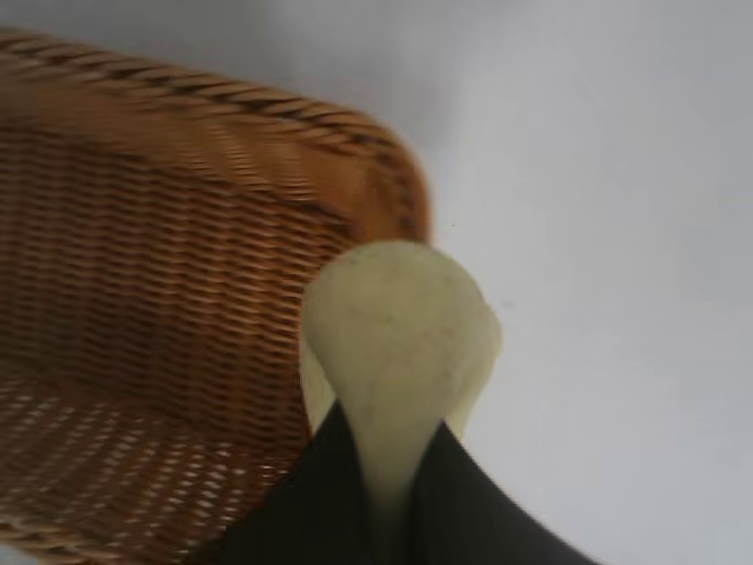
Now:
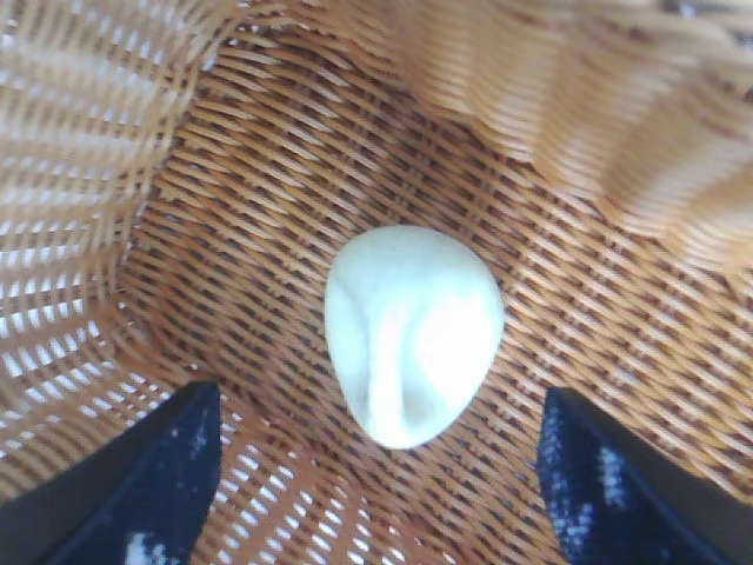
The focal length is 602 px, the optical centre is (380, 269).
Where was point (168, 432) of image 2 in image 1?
on the gripper
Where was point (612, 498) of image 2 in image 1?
on the gripper
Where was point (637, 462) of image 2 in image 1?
on the gripper
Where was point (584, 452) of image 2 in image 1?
on the gripper
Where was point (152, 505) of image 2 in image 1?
on the gripper
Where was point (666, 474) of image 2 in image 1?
on the gripper
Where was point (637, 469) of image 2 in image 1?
on the gripper
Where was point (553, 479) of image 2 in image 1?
on the gripper
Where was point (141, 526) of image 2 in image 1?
on the gripper
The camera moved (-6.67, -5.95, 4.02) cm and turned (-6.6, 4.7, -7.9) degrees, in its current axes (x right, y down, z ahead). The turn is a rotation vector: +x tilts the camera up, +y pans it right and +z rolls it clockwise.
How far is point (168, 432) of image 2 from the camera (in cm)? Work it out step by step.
In image 1: it moves with the camera, so can't triangulate
Depth ≈ 9.5 cm
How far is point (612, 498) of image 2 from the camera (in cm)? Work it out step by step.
In image 1: it moves with the camera, so can't triangulate
Depth ≈ 9.0 cm
